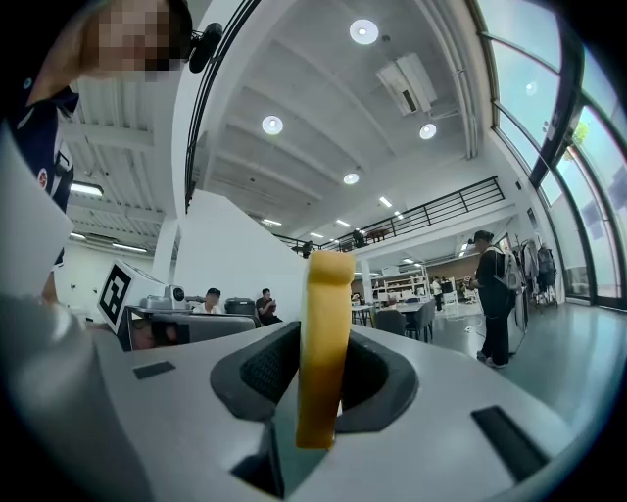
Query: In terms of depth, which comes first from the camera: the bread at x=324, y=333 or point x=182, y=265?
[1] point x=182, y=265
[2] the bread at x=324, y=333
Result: 2
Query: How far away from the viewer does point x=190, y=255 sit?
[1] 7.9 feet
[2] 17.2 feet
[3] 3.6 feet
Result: 1
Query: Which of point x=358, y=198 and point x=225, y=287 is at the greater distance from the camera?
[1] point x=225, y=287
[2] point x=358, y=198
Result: 2
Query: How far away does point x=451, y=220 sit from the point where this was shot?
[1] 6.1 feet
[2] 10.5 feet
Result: 2
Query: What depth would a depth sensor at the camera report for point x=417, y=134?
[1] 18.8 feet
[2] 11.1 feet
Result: 2
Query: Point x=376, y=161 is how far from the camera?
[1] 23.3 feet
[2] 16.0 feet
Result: 2
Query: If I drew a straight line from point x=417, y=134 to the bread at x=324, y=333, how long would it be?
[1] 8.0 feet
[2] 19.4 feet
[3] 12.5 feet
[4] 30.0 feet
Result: 2
